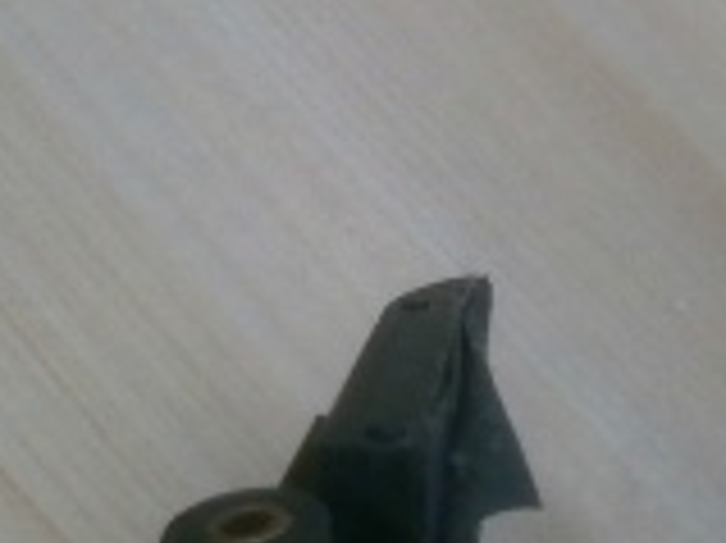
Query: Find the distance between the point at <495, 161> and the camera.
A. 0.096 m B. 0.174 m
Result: B. 0.174 m
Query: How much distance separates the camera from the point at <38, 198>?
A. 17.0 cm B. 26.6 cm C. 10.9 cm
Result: A. 17.0 cm
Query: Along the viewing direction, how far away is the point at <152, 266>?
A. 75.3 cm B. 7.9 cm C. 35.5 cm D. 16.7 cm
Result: D. 16.7 cm
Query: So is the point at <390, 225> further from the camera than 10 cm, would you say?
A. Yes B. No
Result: A. Yes
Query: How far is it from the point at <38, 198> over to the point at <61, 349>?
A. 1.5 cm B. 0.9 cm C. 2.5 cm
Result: C. 2.5 cm
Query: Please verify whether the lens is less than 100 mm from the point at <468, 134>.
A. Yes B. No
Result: B. No
